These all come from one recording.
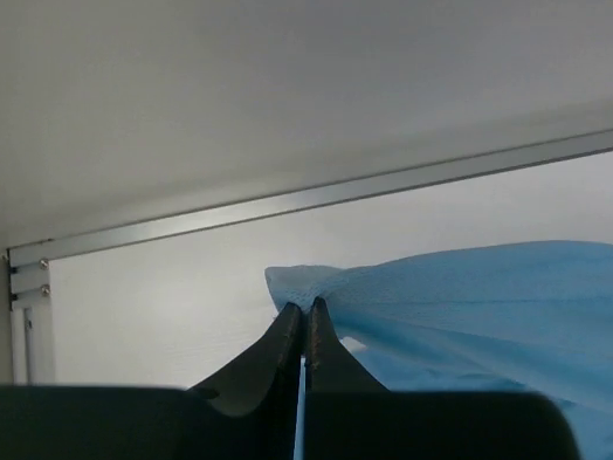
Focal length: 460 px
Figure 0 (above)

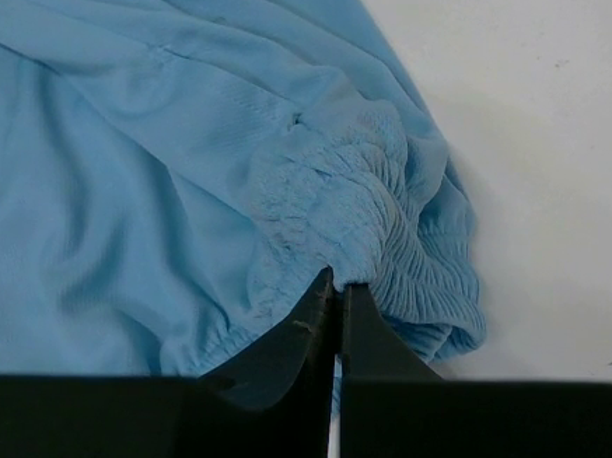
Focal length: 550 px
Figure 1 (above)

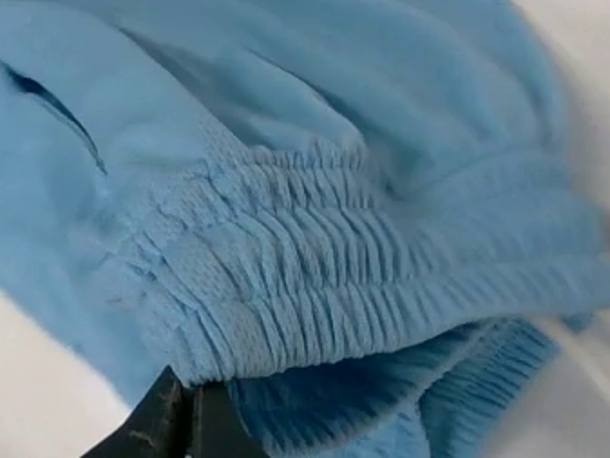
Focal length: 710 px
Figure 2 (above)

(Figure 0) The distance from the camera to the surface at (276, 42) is 27.6 centimeters.
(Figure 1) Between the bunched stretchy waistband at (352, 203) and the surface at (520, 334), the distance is 12.3 centimeters.
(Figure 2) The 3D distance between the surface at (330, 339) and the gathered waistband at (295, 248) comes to 2.0 centimeters.
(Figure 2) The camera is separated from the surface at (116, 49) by 27.3 centimeters.
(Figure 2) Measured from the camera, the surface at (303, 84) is 25.1 centimeters away.
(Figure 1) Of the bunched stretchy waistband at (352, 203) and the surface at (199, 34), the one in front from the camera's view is the bunched stretchy waistband at (352, 203).
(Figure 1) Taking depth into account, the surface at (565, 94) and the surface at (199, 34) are 17.2 centimeters apart.
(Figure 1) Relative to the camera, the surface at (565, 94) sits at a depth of 24.4 centimeters.
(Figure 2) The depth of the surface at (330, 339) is 15.1 centimeters.
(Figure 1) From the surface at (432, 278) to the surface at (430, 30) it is 13.0 centimeters.
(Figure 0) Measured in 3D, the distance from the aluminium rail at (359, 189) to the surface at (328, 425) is 48.7 centimeters.
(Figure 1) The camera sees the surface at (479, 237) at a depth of 24.6 centimeters.
